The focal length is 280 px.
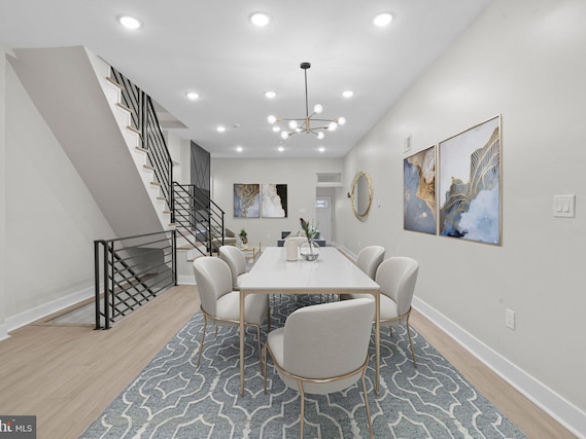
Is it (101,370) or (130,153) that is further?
(130,153)

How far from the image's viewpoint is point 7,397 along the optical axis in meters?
1.80

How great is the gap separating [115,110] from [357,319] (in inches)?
132

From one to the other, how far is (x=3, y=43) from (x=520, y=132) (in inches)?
175

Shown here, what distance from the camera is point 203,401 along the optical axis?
1756mm

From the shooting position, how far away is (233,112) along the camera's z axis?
14.8 feet

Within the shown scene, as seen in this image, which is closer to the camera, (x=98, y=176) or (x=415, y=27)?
(x=415, y=27)

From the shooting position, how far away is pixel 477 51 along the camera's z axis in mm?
2285

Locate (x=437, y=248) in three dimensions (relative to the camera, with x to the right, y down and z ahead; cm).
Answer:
(152, 30, 293)

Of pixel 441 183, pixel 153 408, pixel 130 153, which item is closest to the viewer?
pixel 153 408

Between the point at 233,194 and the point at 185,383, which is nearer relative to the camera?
the point at 185,383

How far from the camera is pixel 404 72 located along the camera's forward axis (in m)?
3.17

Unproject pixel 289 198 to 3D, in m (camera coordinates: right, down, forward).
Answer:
(-0.09, -0.63, 8.48)

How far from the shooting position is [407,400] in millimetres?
1749

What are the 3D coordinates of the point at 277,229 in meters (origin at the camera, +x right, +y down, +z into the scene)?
(-0.47, 0.32, 8.53)

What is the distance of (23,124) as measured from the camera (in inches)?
123

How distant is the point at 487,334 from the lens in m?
2.18

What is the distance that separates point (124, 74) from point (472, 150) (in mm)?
3769

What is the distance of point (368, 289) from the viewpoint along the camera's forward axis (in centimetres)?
168

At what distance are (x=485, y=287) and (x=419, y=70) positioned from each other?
94.5 inches

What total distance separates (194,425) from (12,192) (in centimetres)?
320

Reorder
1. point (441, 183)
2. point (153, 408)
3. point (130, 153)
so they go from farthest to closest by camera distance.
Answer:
point (130, 153)
point (441, 183)
point (153, 408)

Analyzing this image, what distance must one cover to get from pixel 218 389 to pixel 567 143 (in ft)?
8.47
